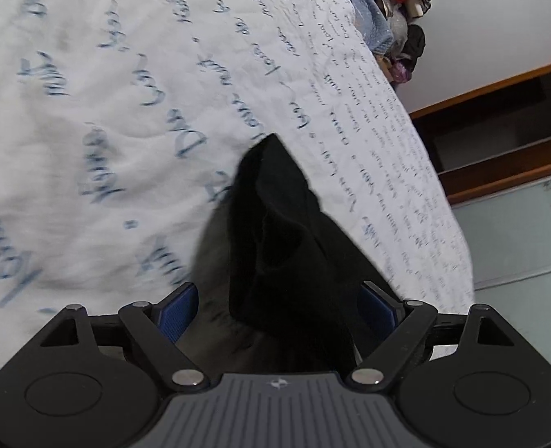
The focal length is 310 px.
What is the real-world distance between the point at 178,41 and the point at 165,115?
0.068m

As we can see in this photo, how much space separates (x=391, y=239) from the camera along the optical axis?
400 mm

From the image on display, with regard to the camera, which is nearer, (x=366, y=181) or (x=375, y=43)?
(x=366, y=181)

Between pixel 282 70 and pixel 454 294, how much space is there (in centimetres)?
64.5

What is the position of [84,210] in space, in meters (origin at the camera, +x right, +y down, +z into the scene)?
(-0.088, -0.006, 0.121)

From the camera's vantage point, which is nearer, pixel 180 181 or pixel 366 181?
pixel 180 181

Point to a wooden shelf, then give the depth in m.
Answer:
[525, 129], 2.820 m

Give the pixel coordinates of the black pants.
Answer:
[281, 243]

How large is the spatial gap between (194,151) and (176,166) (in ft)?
0.062

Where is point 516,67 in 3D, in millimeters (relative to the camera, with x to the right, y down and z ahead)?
(2079, -1332, 1757)

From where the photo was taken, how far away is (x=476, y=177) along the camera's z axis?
2.247m

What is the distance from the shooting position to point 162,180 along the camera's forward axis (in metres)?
0.162

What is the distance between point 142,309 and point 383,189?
39.0 cm

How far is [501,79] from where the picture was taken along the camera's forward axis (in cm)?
191.0

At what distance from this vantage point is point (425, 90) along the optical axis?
233.1cm

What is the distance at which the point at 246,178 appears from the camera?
0.661 ft

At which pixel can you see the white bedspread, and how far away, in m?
(97,96), 0.135 m

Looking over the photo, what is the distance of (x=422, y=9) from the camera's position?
66.00 inches

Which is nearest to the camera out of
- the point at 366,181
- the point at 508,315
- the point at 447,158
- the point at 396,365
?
the point at 396,365

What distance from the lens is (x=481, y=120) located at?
3226 millimetres
